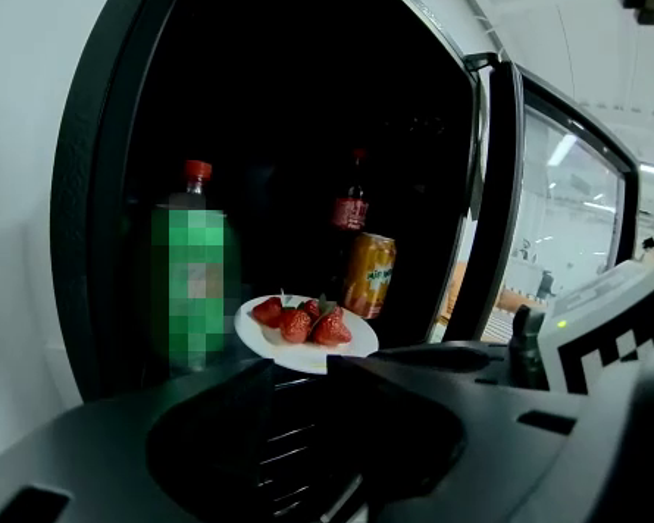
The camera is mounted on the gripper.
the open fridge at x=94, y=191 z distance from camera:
6.2 cm
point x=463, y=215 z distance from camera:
27.1 cm
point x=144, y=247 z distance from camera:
11.6 cm
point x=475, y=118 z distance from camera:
24.1 cm
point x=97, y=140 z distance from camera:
5.5 cm
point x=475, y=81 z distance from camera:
23.1 cm
